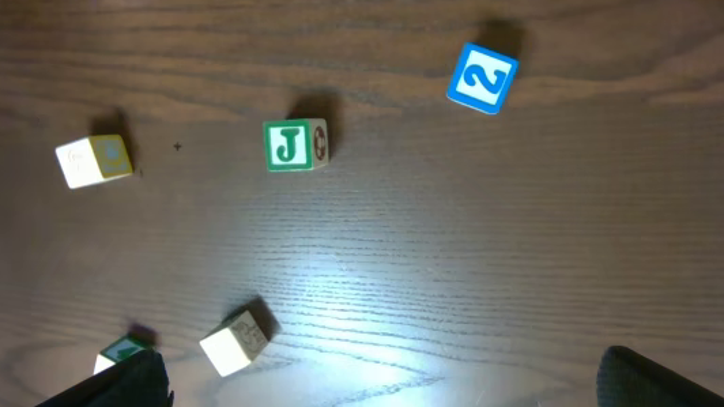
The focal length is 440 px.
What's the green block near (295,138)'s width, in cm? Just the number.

3.8

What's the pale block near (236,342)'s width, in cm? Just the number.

3.8

